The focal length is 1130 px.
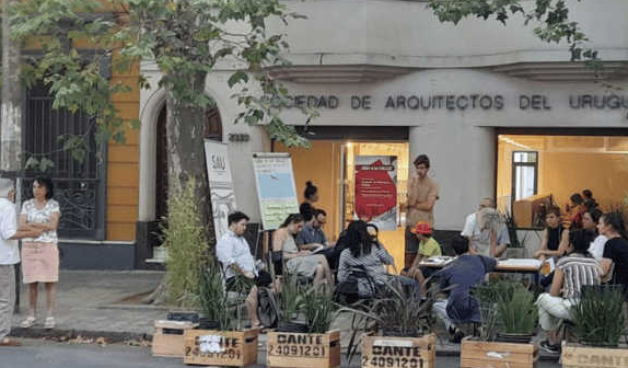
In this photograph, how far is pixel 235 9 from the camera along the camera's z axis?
12733 millimetres

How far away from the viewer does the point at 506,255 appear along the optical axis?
49.8 feet

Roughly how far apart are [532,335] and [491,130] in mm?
7707

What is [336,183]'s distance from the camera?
18.6m

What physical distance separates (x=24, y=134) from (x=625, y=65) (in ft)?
32.2

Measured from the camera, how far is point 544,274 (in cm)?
1402

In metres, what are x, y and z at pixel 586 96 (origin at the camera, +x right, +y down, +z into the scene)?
(4.03, -1.28, 16.70)

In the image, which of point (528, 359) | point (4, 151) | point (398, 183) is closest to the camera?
point (528, 359)

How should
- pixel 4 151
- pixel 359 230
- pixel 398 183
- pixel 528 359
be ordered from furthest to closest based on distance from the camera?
pixel 398 183 > pixel 4 151 > pixel 359 230 > pixel 528 359

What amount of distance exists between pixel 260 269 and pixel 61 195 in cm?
699

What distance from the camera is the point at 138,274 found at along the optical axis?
1837 centimetres

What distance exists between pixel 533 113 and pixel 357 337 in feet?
20.0

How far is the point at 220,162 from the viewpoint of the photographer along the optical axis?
588 inches

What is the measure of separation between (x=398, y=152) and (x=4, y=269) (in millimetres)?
7761

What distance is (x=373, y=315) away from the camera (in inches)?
409

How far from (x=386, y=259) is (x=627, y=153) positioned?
5888mm

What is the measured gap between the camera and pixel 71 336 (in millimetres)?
12827

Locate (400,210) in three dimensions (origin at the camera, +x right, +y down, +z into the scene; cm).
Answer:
(138, 43, 1801)

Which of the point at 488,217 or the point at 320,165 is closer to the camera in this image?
the point at 488,217

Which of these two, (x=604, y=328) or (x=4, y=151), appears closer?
(x=604, y=328)

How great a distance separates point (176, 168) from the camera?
48.3ft

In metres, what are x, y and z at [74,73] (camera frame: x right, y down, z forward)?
(-2.83, -1.30, 13.43)

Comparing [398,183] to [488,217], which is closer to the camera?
[488,217]
